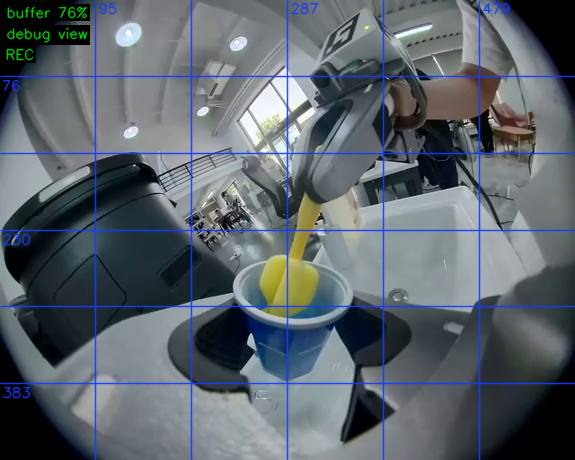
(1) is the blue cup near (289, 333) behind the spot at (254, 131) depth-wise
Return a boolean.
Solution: False
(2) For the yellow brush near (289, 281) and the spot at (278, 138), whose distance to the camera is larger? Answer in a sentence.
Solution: Between the yellow brush near (289, 281) and the spot at (278, 138), the more distant from the lens is the spot at (278, 138).
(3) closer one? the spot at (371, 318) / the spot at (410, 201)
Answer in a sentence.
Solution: Depth-wise, of the spot at (371, 318) and the spot at (410, 201), the nearer is the spot at (371, 318).
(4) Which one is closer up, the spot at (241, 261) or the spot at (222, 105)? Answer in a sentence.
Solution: When the spot at (241, 261) and the spot at (222, 105) are compared by distance to the camera, the closer is the spot at (241, 261).
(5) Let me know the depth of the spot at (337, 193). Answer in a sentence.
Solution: Measured from the camera, the spot at (337, 193) is 8.2 cm away.
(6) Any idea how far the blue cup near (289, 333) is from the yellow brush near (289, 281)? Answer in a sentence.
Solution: The yellow brush near (289, 281) lies at a distance from the blue cup near (289, 333) of about 3.0 cm.
